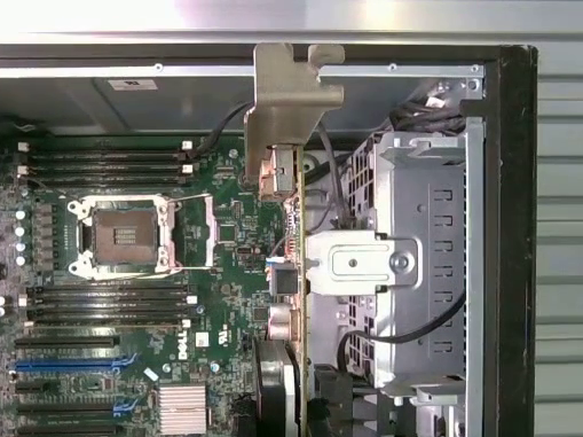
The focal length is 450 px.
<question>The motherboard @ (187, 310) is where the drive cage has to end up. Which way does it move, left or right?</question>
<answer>left</answer>
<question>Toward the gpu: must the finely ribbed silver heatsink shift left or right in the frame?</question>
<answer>right</answer>
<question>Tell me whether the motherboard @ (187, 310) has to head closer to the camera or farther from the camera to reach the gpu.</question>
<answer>closer</answer>
